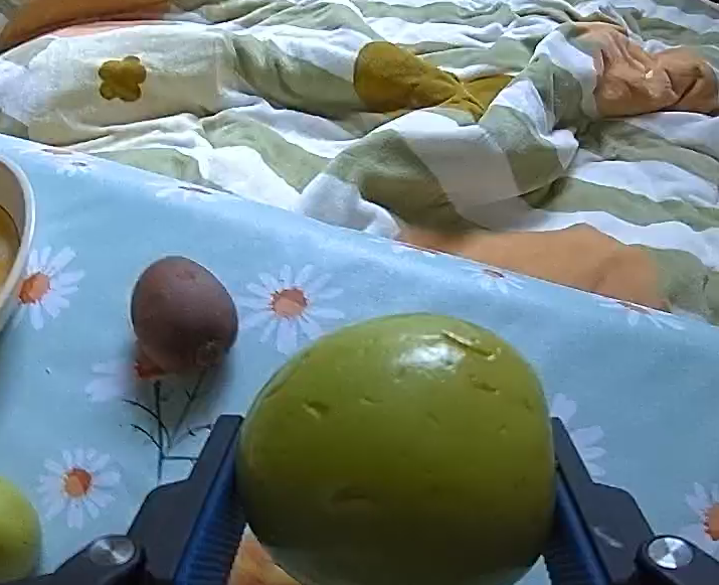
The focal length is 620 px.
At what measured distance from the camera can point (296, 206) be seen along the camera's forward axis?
1.749 ft

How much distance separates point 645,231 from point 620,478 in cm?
38.6

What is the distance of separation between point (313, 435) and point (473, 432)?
0.02 meters

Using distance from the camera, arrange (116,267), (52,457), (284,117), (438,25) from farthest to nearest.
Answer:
1. (438,25)
2. (284,117)
3. (116,267)
4. (52,457)

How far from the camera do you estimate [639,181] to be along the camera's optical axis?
66.0cm

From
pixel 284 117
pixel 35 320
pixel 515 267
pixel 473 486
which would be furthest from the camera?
pixel 284 117

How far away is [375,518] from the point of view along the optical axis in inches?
3.29

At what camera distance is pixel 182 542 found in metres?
0.08

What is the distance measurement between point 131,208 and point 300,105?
0.40m

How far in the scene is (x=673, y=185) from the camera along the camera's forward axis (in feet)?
2.15

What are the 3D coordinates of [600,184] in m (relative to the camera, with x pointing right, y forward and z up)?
(0.274, 0.659, 0.122)

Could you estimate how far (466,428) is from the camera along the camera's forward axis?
8.5cm

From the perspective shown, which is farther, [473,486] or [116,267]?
[116,267]

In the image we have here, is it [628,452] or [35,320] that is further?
[35,320]

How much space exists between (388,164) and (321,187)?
6.4 centimetres

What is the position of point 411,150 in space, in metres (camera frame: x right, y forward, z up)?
(0.047, 0.545, 0.127)

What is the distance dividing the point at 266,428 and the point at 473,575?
39 mm

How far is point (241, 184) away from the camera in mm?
586

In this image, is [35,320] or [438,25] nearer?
[35,320]

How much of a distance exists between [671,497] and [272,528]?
9.15 inches

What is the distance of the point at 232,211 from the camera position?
36.1cm

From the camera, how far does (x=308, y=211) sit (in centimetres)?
51.6

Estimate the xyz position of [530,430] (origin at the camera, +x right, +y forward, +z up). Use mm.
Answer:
(25, 88, -21)
